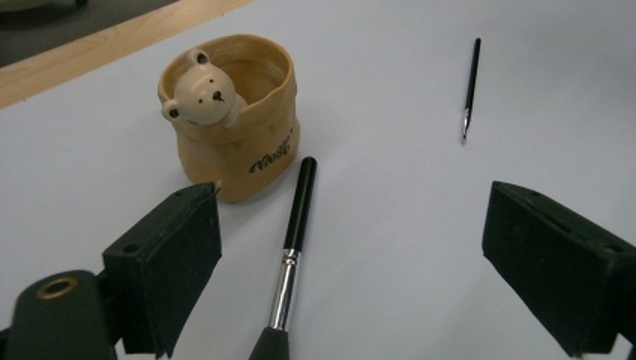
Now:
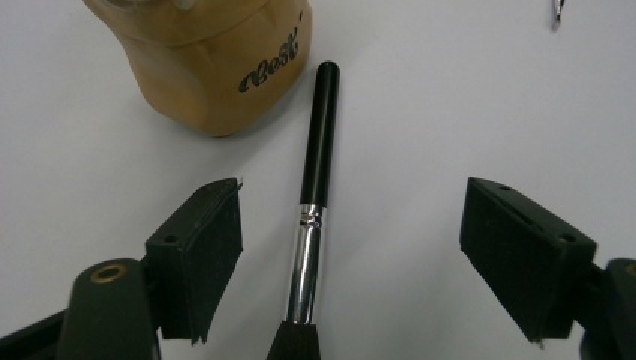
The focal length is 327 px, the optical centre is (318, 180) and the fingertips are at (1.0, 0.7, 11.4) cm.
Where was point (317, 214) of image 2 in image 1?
[294, 255]
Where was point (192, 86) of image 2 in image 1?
[221, 167]
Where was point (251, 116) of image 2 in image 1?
[254, 189]
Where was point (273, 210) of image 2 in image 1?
[264, 258]
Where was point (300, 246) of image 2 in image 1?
[281, 277]
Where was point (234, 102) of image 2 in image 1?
[245, 179]
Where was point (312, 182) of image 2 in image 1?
[293, 234]
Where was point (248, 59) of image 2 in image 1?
[257, 153]
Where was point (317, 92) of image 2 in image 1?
[300, 176]
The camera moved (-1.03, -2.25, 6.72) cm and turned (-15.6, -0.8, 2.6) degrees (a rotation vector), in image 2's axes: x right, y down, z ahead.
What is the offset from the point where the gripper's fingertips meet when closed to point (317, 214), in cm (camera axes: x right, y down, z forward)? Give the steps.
In image 1: (294, 255)
Lens distortion: small
Without the rotation = (294, 255) rotated by (15.6, 0.8, -2.6) degrees = (300, 166)
Shift in y = 166 - 214 = -48 px
Pixels from centre = 166 - 180 = -14 px
Depth = (focal length * move down - pixels from centre * move ahead) / shift = (327 * (-2.25) - (-14) * 6.72) / (-48) = (-735.75 - (-94.08)) / (-48) = -641.67 / (-48) = 13.4 cm
Right of the camera = (x - centre x) * depth / focal length = (317 - 318) * 13.4 / 327 = 0.0 cm
Down from the camera = (y - centre y) * depth / focal length = (214 - 180) * 13.4 / 327 = 1.4 cm
From the fingertips = (right, down, depth) - fingertips = (0.0, 1.4, 13.4) - (1.0, 0.7, 11.4) = (-1.0, 0.7, 2.0) cm
Between the fingers? no
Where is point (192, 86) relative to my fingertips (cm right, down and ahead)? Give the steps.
In image 1: (221, 167)
Lens distortion: small
Without the rotation = (221, 167) rotated by (15.6, 0.8, -2.6) degrees = (219, 79)
Shift in x = 219 - 192 = 27 px
Pixels from centre = 219 - 318 = -99 px
Depth = (focal length * move right - pixels from centre * move ahead) / shift = (327 * (-1.03) - (-99) * 6.72) / 27 = (-336.81 - (-665.28)) / 27 = 328.47 / 27 = 12.2 cm
Right of the camera = (x - centre x) * depth / focal length = (192 - 318) * 12.2 / 327 = -4.7 cm
Down from the camera = (y - centre y) * depth / focal length = (86 - 180) * 12.2 / 327 = -3.5 cm
From the fingertips = (right, down, depth) - fingertips = (-4.7, -3.5, 12.2) - (1.0, 0.7, 11.4) = (-5.7, -4.2, 0.8) cm
Between the fingers? no
